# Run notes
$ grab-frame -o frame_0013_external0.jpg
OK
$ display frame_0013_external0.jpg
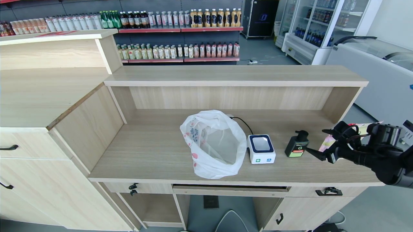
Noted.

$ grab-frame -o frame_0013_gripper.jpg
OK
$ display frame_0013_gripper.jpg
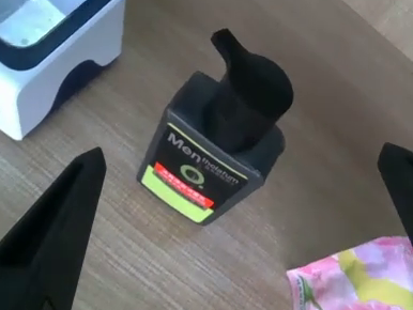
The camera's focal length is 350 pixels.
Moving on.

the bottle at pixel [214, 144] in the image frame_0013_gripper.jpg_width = 6.1 cm.
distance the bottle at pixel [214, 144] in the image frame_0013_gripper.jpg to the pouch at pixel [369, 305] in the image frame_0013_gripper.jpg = 11.8 cm.
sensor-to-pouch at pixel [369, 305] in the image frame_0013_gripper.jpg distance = 18.3 cm.
